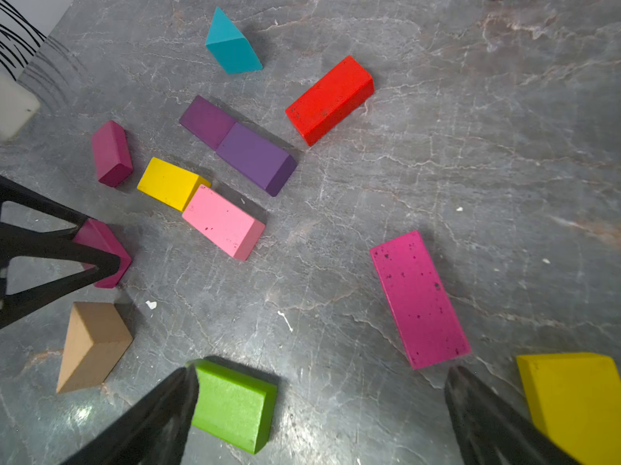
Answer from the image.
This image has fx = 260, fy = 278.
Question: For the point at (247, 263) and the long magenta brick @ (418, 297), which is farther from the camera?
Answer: Looking at the point at (247, 263) and the long magenta brick @ (418, 297), the one further back is the point at (247, 263).

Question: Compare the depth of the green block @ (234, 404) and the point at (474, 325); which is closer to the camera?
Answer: In this photo, of the green block @ (234, 404) and the point at (474, 325), the one closer to the camera is the point at (474, 325).

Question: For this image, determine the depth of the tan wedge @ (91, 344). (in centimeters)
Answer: The z-distance from the camera to the tan wedge @ (91, 344) is 18 cm.

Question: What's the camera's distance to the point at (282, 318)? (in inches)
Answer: Measured from the camera, the point at (282, 318) is 7 in away.

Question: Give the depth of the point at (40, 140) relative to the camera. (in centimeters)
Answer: The z-distance from the camera to the point at (40, 140) is 34 cm.

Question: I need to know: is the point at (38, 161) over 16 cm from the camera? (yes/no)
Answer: yes

